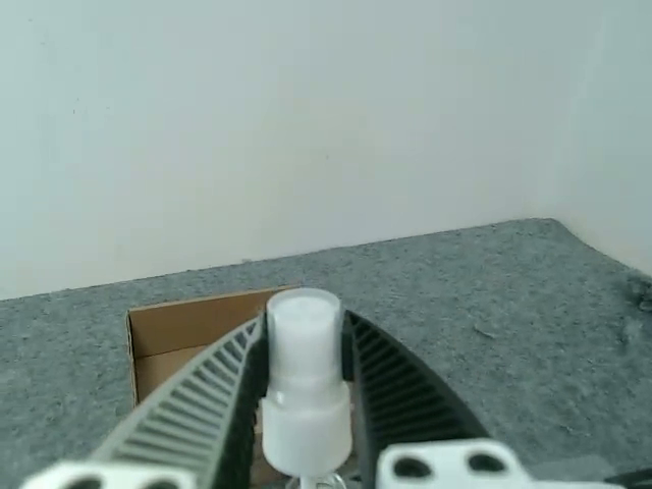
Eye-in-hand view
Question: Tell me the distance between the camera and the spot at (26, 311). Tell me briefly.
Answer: Roughly 472 mm.

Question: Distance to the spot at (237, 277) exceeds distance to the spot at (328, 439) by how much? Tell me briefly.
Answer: 426 mm.

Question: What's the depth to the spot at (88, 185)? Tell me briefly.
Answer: 477 mm.

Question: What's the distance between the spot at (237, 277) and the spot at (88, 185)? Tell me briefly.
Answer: Roughly 188 mm in a straight line.

